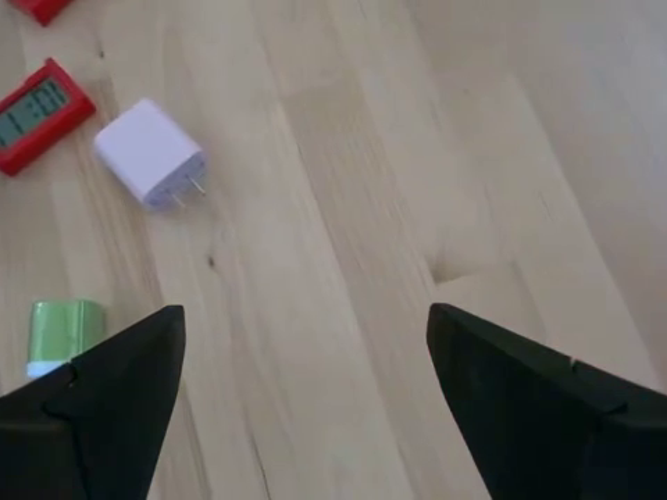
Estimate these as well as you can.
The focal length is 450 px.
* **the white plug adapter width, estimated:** 4.9cm.
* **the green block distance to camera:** 21.1cm.
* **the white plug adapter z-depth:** 22.9cm.
